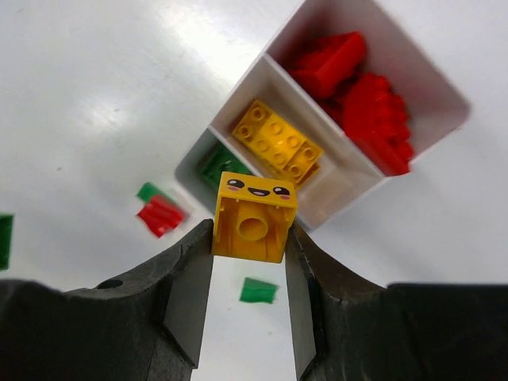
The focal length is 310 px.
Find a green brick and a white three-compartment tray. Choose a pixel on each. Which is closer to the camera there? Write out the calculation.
Green brick: at (256, 291), depth ≈ 29.1 cm
White three-compartment tray: at (438, 109), depth ≈ 15.8 cm
Compare the depths: 15.8 < 29.1
Answer: white three-compartment tray
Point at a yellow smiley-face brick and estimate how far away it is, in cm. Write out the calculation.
Position in the image: (256, 206)
Edge pixels: (249, 258), (260, 177)
Size in the image = sqrt((260 - 249)^2 + (258 - 177)^2) = 82 px
Real size ≈ 3.7 cm
Distance = focal length * real size / size in the image = 310 * 3.7 / 82 = 14.0 cm
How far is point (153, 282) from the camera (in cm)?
7.6
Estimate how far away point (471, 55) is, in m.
0.259
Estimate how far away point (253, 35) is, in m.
0.267
